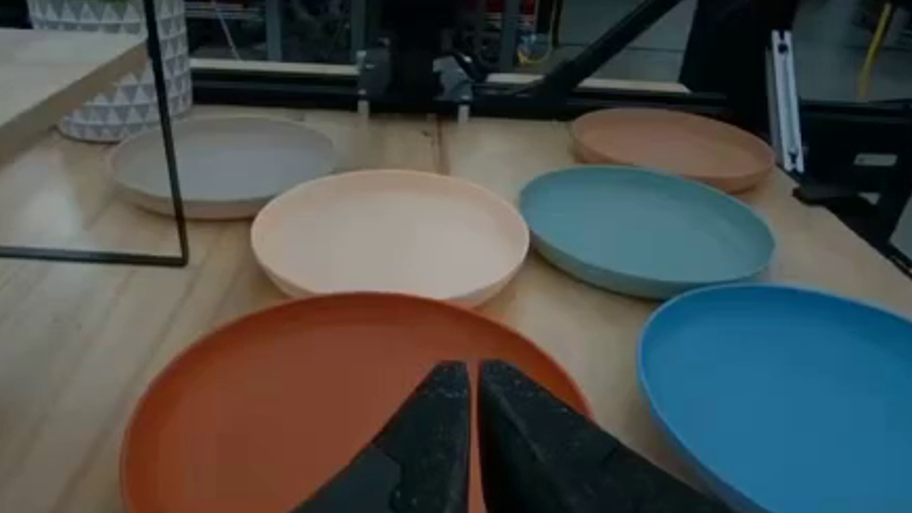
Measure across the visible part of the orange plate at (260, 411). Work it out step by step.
Actual span ≈ 19.1 cm
Edges: (122, 464), (513, 332)
Span in pixels = sqrt((513 - 122)^2 + (464 - 332)^2) = 413 px
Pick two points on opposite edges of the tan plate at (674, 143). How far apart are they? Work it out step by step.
Actual span ≈ 19.4 cm
Edges: (572, 124), (772, 166)
Span in pixels = sqrt((772 - 572)^2 + (166 - 124)^2) = 204 px
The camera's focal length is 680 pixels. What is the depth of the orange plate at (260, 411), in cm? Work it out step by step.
Distance = focal length * actual span / span in pixels = 680 * 19.1 / 413 = 31.4 cm
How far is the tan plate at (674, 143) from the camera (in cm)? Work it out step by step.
Distance = focal length * actual span / span in pixels = 680 * 19.4 / 204 = 64.7 cm
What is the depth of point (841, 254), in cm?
51.0
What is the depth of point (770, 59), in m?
0.693
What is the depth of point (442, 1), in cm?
66.8
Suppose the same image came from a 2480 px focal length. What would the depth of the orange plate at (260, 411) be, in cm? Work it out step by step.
Distance = focal length * actual span / span in pixels = 2480 * 19.1 / 413 = 114.7 cm
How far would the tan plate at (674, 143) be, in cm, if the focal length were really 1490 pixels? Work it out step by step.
Distance = focal length * actual span / span in pixels = 1490 * 19.4 / 204 = 141.7 cm
